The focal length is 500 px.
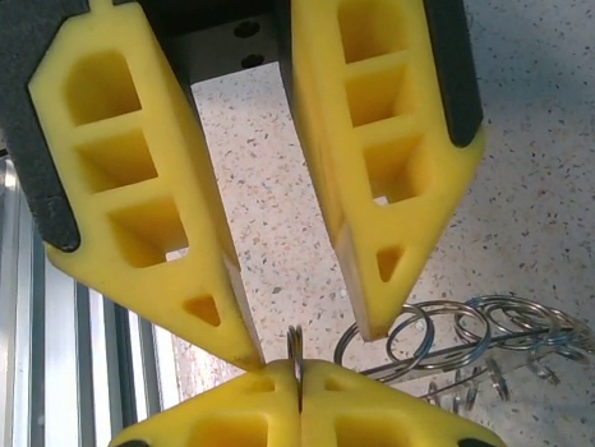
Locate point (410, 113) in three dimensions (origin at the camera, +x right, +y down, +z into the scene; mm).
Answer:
(19, -18, 82)

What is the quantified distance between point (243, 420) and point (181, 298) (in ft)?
0.07

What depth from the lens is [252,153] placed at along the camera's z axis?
0.31 m

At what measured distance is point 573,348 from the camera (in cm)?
22.8

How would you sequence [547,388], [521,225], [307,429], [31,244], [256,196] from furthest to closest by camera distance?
[31,244], [256,196], [521,225], [547,388], [307,429]

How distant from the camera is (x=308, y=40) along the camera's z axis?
0.08 metres

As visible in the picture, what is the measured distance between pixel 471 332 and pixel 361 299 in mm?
176

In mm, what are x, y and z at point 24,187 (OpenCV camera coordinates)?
(-42, -6, 77)

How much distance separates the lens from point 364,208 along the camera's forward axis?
81 mm

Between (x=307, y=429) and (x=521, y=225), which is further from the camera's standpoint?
(x=521, y=225)

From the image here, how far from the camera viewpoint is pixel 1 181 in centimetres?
34.7

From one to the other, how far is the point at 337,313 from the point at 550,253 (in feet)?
0.36

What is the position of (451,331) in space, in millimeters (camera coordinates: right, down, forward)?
(74, 52, 243)

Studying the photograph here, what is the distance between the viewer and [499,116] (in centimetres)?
28.3

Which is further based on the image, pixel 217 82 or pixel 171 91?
pixel 217 82

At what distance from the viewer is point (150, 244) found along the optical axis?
0.09 meters

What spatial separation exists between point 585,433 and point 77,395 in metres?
0.25

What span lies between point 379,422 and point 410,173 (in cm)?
4.3

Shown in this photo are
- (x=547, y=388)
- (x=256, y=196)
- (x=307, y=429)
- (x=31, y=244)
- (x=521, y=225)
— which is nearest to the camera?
(x=307, y=429)

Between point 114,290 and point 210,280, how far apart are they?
0.01m

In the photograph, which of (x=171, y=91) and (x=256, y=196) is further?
(x=256, y=196)

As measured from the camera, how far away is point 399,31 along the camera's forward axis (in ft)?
0.27

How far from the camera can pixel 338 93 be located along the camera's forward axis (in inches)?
3.11
